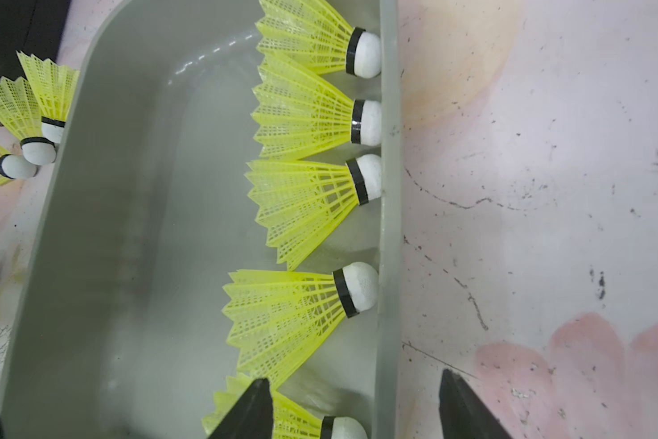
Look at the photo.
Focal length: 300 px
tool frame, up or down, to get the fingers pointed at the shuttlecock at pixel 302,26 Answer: up
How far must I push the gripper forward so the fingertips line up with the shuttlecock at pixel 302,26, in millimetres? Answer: 153
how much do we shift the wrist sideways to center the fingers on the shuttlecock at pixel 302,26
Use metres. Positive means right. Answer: -0.034
